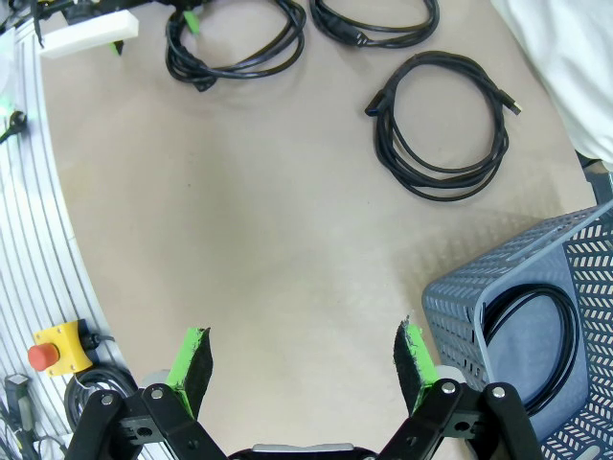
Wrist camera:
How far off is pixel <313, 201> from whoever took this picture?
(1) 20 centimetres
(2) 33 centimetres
(2) 33 centimetres
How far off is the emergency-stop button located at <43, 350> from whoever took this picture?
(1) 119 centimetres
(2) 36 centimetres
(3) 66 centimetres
(2) 36 centimetres
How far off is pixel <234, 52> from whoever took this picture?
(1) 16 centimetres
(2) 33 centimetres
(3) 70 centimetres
(2) 33 centimetres
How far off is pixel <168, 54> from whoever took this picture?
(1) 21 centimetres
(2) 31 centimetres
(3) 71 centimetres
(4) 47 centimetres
(2) 31 centimetres
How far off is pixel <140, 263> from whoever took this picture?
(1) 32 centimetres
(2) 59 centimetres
(1) 32 centimetres
